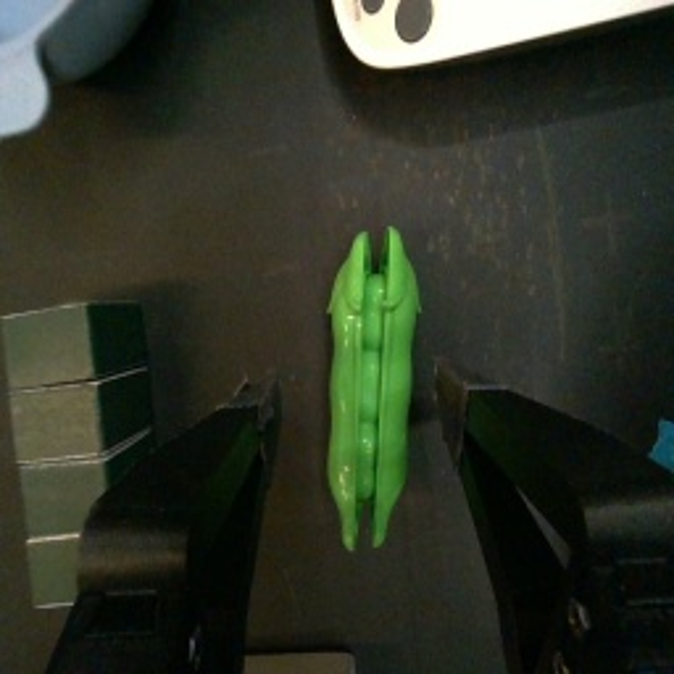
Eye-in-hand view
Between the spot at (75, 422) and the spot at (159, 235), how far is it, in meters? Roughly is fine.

0.07

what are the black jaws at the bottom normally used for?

they're used for gripping and picking things up.

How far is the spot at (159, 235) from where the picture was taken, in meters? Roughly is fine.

0.19

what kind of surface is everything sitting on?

a dark, scuffed flat surface

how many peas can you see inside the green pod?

three peas

